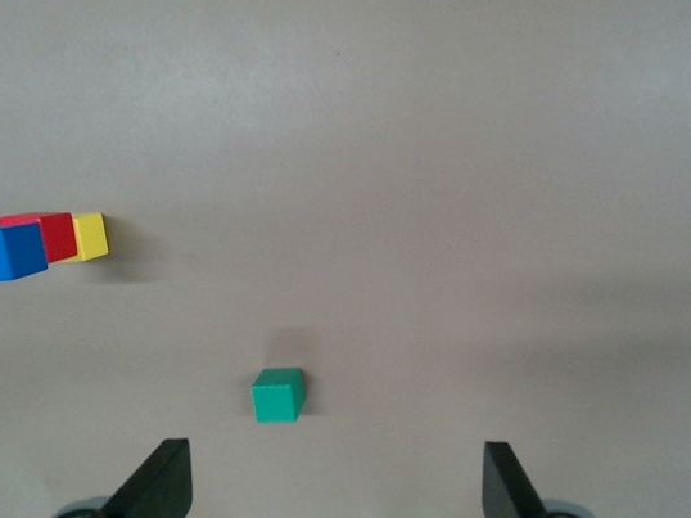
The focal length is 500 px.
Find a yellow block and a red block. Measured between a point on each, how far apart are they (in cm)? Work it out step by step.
Yellow block: at (87, 225), depth ~ 56.6 cm
Red block: at (57, 225), depth ~ 52.5 cm
Difference across the image ~ 1.0 cm
Depth difference = 56.6 - 52.5 = 4.1 cm
Straight-line distance = sqrt(difference across the image**2 + depth difference**2) = sqrt(1.0**2 + 4.1**2) = 4.2 cm
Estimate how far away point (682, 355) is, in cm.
59.2
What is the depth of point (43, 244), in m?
0.502
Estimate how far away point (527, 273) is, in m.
0.581
